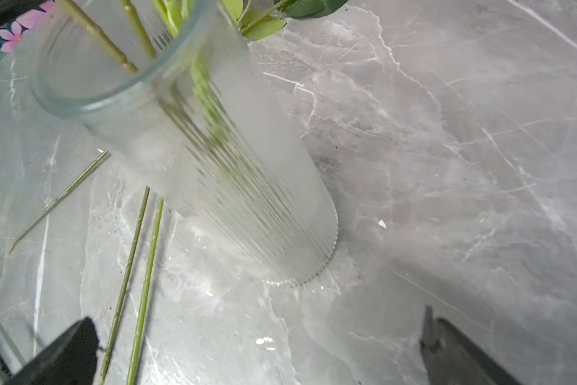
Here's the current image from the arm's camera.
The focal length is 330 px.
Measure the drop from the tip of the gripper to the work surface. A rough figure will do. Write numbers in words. Six inches
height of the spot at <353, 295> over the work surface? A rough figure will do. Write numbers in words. Zero inches
